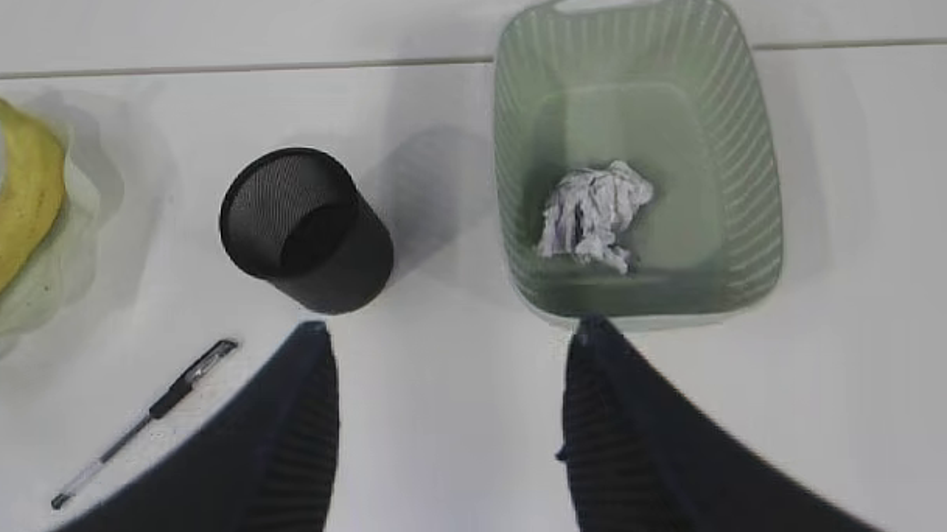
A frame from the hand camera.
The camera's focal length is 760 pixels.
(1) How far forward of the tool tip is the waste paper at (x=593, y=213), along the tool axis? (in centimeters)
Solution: around 32.4 centimeters
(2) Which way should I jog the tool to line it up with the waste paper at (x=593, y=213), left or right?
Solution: right
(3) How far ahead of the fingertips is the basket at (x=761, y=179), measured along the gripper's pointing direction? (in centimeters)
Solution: around 29.9 centimeters
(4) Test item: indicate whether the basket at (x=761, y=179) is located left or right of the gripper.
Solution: right
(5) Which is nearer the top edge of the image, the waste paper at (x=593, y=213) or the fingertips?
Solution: the waste paper at (x=593, y=213)
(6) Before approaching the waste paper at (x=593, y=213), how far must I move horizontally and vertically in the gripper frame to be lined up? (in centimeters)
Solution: 9.9 centimeters right, 14.4 centimeters down
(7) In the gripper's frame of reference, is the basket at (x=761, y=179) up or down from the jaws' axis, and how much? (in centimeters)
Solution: 11.0 centimeters down
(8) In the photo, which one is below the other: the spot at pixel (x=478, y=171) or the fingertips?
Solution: the fingertips
